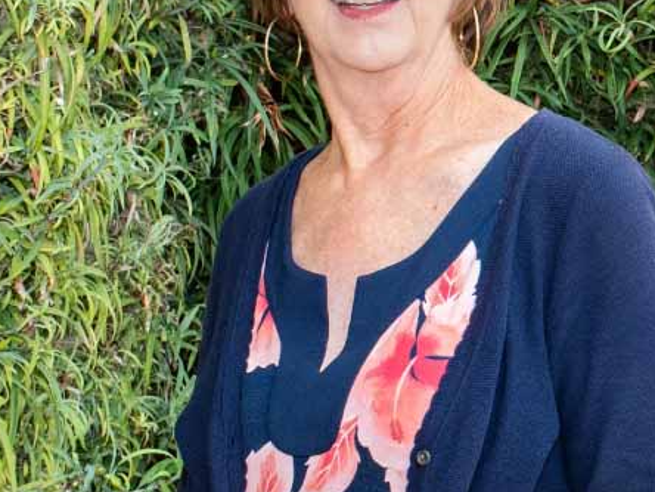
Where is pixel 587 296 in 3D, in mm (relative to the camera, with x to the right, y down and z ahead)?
(224, 43, 1296)

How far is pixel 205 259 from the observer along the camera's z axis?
114 inches

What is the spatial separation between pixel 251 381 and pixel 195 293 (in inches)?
54.2

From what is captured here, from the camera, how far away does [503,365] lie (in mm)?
1332

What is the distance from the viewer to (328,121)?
2934 millimetres

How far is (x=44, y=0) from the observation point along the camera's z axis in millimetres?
2201

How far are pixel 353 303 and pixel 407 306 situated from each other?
0.26 feet

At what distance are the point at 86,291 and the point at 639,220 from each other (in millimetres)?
1185

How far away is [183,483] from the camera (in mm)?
1724

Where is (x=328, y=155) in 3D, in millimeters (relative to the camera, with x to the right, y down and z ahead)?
(1, -104, 1718)

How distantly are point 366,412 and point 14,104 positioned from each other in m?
0.97

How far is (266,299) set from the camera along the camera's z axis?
159 centimetres

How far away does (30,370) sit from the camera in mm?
2159

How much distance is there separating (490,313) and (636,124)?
5.89 ft

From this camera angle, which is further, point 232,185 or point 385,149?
point 232,185

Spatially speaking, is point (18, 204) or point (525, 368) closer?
point (525, 368)

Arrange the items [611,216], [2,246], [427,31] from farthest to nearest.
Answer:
[2,246] → [427,31] → [611,216]

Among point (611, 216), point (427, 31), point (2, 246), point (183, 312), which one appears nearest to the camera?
point (611, 216)

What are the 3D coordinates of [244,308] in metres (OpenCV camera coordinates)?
(-0.09, 0.07, 1.60)

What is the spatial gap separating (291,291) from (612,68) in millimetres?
1617

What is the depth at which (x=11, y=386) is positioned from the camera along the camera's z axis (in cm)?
216

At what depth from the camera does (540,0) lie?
119 inches

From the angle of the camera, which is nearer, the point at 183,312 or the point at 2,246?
the point at 2,246
